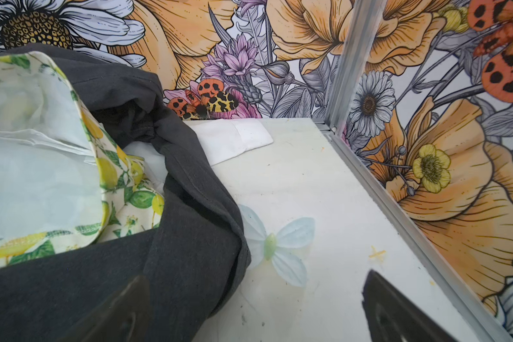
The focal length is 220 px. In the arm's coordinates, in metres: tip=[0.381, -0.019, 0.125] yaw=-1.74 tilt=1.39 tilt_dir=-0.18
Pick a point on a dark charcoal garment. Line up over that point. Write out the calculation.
Dark charcoal garment: at (26, 302)
Spot straight below the gripper: below the picture
Gap right in the picture ≈ -0.126 m
Gap up in the picture ≈ 0.007 m
Picture right, in the arm's axes = (cos(yaw), sin(yaw)) = (cos(-1.74), sin(-1.74)) = (-0.168, -0.986)
Picture up, in the arm's axes = (-sin(yaw), cos(yaw)) = (0.986, -0.168)
Move = gap right · picture right + gap up · picture up = -0.126 · (-0.168, -0.986) + 0.007 · (0.986, -0.168) = (0.028, 0.123) m
Target = tip + move = (0.381, -0.019) + (0.028, 0.123) = (0.409, 0.104) m
Length of the move = √(0.028² + 0.123²) = 0.126 m
Lined up before the move (within 0.02 m)? 0.126 ≥ 0.02, so no
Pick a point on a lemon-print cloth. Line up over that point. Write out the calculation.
Lemon-print cloth: at (21, 119)
Spot straight below the gripper: below the picture
Gap right in the picture ≈ -0.187 m
Gap up in the picture ≈ 0.113 m
Picture right, in the arm's axes = (cos(yaw), sin(yaw)) = (cos(-1.74), sin(-1.74)) = (-0.168, -0.986)
Picture up, in the arm's axes = (-sin(yaw), cos(yaw)) = (0.986, -0.168)
Move = gap right · picture right + gap up · picture up = -0.187 · (-0.168, -0.986) + 0.113 · (0.986, -0.168) = (0.143, 0.165) m
Target = tip + move = (0.381, -0.019) + (0.143, 0.165) = (0.524, 0.146) m
Length of the move = √(0.143² + 0.165²) = 0.218 m
Lined up before the move (within 0.02 m)? 0.218 ≥ 0.02, so no
